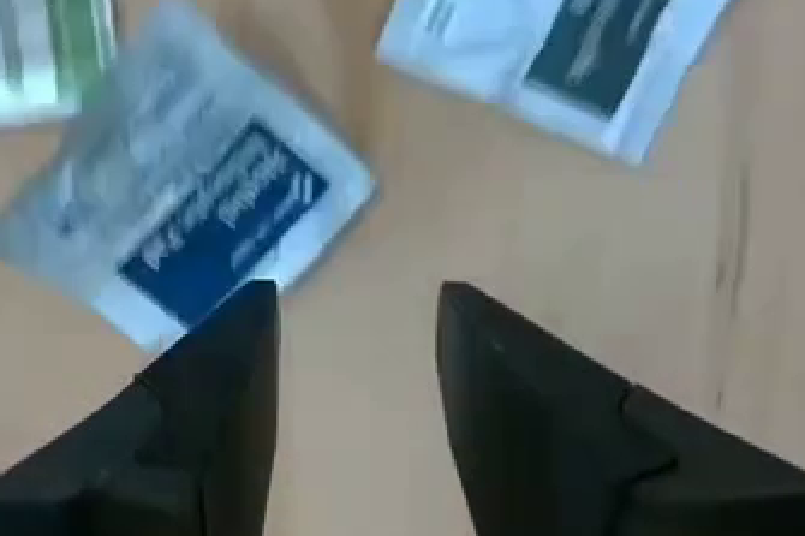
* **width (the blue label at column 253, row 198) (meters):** 0.017
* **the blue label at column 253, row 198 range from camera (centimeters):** 13.8
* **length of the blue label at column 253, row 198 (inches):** 1.4
